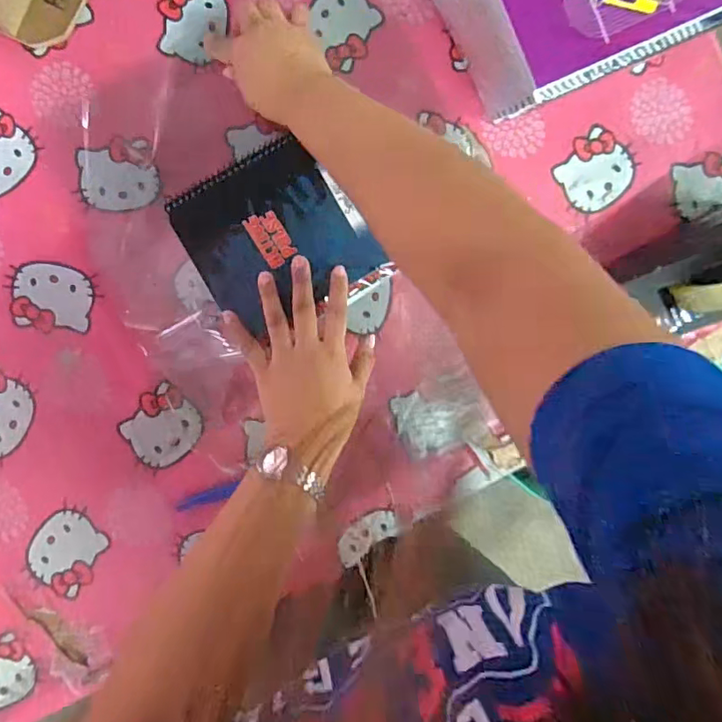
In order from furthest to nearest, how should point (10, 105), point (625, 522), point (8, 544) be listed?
point (8, 544) → point (10, 105) → point (625, 522)

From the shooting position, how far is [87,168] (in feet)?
1.543

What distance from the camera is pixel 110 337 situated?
0.506 m

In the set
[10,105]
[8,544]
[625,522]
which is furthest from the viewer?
[8,544]

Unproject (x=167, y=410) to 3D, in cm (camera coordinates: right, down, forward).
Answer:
(-20.1, 4.9, 52.9)

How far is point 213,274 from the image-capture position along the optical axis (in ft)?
1.504

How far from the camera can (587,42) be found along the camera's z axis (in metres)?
0.424

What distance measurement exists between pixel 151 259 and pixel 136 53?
20.7 centimetres

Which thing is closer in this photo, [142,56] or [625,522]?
[625,522]

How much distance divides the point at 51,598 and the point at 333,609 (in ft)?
0.932

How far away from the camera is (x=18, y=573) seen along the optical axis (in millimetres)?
528

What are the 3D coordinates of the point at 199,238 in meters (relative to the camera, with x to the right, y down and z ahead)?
(-0.148, -0.111, 0.451)

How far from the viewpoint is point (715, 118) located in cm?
56.1

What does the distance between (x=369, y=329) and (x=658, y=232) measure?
0.315m

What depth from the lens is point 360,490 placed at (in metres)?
0.576

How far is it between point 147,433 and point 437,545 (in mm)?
315

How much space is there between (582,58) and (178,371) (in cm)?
45.7

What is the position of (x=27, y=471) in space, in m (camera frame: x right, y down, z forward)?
(-0.342, 0.112, 0.518)

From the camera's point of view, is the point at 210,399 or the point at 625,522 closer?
the point at 625,522

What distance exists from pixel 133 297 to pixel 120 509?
217 mm

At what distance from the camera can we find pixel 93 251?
48.8cm

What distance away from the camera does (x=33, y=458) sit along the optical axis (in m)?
0.516
